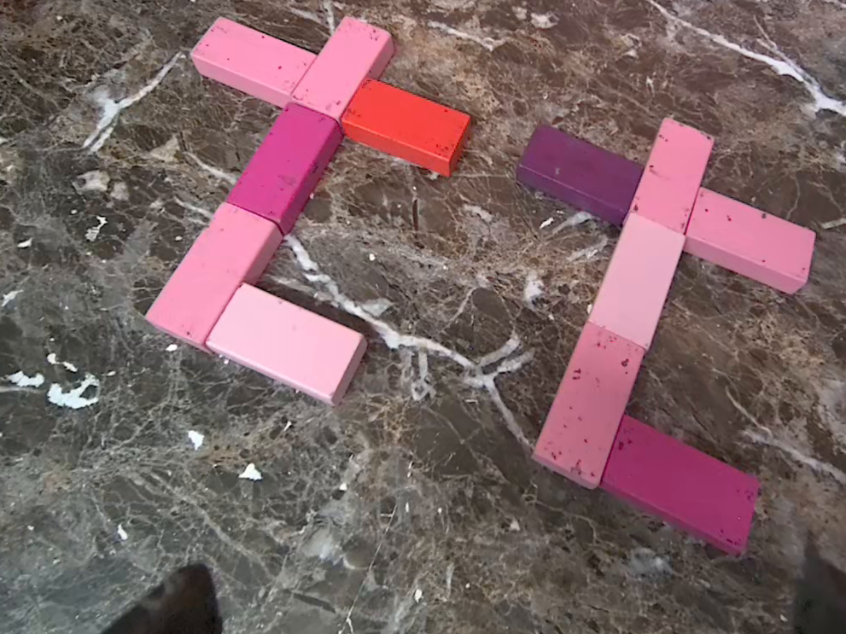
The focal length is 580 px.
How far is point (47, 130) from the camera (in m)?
0.295
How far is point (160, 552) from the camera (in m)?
0.225
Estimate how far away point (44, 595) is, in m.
0.217
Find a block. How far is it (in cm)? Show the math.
Position in the image: (283, 340)
Opposite edges: (223, 313), (353, 373)
Apparent size = √((353 - 223)² + (373 - 313)²) = 143 px
Real size ≈ 6.3 cm
Depth = focal length · real size / apparent size = 580 · 6.3 / 143 = 25.6 cm
